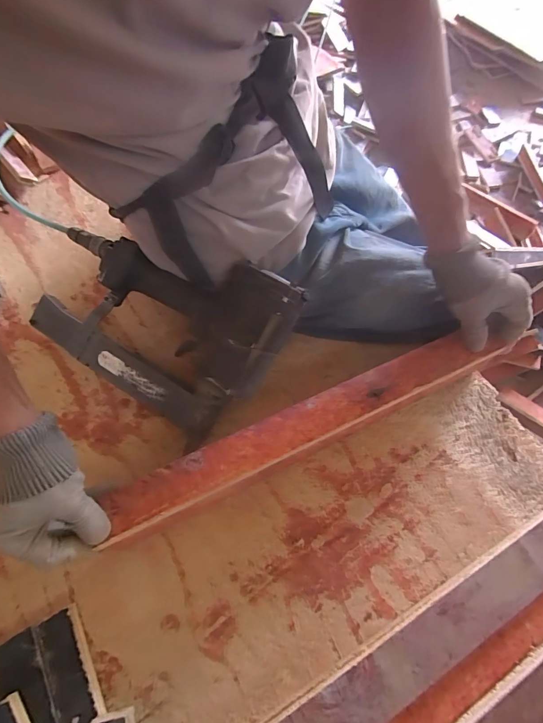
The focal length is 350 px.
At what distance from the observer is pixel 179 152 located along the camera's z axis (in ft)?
1.068

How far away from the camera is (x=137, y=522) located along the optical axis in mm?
360

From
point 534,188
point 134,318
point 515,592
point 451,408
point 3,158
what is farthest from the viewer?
point 534,188

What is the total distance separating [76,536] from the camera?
35.2 cm

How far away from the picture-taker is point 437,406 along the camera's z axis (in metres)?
0.465

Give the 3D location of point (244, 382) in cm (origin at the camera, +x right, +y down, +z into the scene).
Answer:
(-3.0, 2.4, 41.1)

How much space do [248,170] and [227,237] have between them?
0.071 meters

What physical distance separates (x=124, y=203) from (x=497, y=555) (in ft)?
1.765

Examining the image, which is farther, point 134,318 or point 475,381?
point 134,318

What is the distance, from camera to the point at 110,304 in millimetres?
474

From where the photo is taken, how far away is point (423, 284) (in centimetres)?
44.6

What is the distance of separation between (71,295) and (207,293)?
0.271 meters

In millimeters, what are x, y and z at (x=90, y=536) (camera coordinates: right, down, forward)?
(-168, 164, 346)

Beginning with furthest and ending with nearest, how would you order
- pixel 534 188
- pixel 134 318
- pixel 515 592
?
pixel 534 188 → pixel 134 318 → pixel 515 592

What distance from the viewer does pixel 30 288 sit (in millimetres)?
575

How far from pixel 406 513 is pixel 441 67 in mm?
460

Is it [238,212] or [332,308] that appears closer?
[238,212]

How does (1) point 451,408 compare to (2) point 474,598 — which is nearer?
(2) point 474,598

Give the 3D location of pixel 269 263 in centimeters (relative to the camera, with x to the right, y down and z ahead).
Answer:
(-0.1, -12.3, 44.1)

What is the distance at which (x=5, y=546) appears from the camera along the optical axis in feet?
1.018

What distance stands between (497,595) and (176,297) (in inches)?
18.71

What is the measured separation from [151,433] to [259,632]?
9.89 inches

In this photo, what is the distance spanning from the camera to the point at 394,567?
0.382 meters
